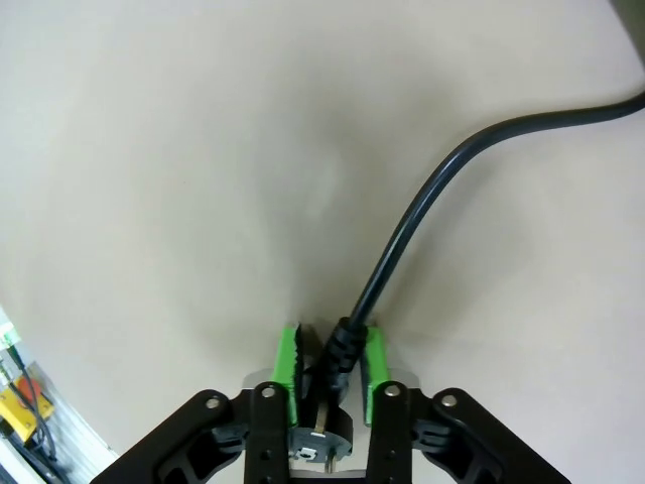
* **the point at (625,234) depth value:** 4.9 inches.
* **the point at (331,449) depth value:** 4.9 inches.
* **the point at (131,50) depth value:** 5.1 inches.
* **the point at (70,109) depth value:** 5.6 inches.
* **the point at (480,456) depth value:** 3.1 inches.
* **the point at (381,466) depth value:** 2.9 inches.
